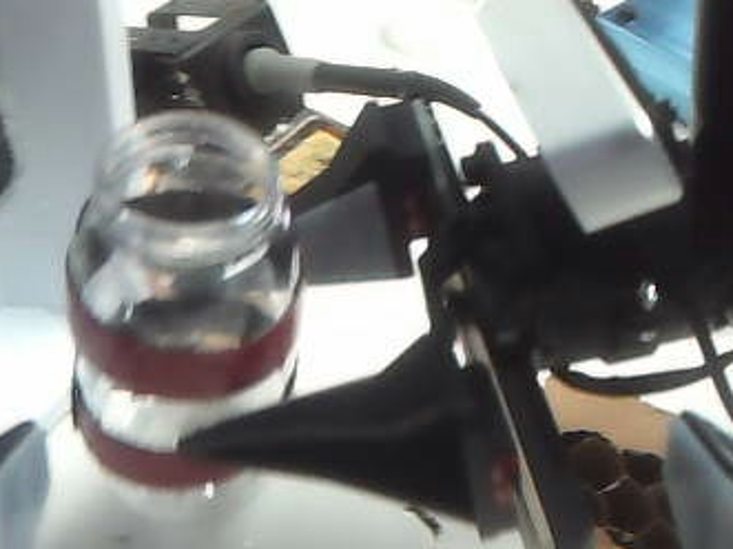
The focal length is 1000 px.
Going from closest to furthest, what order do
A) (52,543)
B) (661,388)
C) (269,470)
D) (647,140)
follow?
(647,140) → (269,470) → (661,388) → (52,543)

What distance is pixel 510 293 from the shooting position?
0.855 feet

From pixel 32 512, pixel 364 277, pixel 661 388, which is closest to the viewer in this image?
pixel 32 512

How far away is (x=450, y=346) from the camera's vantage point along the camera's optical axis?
0.867ft

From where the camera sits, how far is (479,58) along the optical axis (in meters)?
0.621

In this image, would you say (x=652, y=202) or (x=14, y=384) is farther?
(x=14, y=384)

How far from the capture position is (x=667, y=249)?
0.256m

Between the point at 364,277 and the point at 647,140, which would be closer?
the point at 647,140

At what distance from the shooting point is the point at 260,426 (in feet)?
0.862

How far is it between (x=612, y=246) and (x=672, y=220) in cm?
1.8

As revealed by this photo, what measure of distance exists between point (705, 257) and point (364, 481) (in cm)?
10.4

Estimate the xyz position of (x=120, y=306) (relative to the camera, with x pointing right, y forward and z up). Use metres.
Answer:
(-0.059, 0.244, -0.008)

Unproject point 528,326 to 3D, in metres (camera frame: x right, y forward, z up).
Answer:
(0.041, 0.260, -0.013)

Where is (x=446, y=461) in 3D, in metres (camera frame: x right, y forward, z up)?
(0.020, 0.253, -0.046)

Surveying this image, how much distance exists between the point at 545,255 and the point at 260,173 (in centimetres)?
7.6

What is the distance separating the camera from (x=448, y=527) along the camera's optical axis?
394mm

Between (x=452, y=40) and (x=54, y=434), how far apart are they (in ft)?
1.171

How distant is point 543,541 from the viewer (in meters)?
0.240

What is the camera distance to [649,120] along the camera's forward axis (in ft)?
0.691

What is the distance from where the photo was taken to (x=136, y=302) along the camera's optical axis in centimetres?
24.3

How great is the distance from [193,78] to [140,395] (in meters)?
0.268

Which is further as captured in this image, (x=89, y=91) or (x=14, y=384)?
(x=14, y=384)

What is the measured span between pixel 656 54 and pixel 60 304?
357 millimetres
